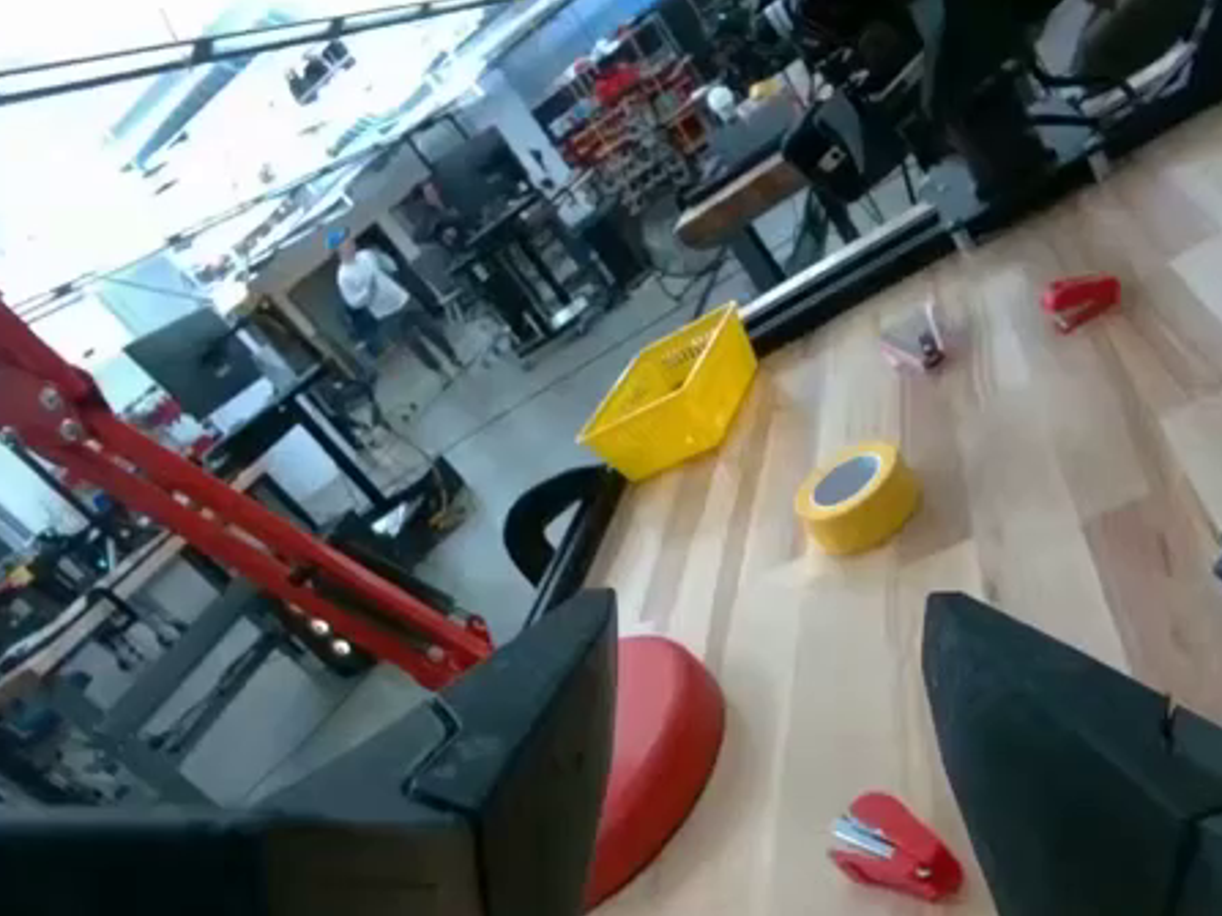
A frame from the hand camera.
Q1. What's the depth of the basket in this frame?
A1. 670 millimeters

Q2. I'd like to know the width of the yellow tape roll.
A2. 57 millimeters

